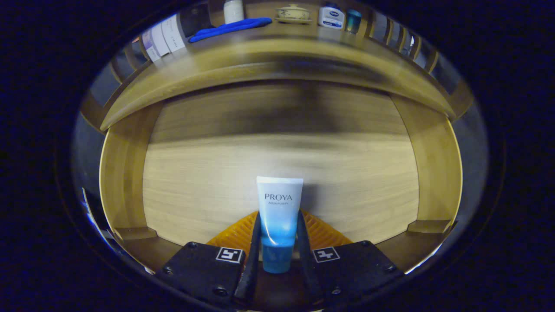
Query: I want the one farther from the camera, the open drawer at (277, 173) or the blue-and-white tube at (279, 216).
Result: the open drawer
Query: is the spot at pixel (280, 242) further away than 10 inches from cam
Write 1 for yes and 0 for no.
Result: 0
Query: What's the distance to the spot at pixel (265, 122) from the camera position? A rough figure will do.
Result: 7 inches
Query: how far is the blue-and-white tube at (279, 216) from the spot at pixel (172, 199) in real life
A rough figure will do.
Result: 6 inches
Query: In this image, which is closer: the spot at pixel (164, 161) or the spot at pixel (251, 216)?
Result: the spot at pixel (251, 216)
